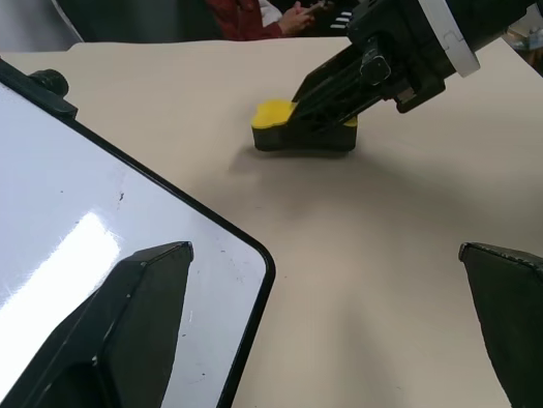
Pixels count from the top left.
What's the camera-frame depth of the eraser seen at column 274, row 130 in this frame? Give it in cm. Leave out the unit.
26.5

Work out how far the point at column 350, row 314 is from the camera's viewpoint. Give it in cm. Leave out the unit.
18.0

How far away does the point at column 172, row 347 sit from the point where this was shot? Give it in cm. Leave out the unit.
8.7

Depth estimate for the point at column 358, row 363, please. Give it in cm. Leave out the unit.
16.0

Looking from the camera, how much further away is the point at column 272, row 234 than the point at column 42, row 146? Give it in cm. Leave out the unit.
5.2

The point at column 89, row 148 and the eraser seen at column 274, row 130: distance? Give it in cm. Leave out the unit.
11.8

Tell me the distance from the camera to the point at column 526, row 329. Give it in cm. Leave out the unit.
7.2

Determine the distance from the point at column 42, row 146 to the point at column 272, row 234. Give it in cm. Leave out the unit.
11.4

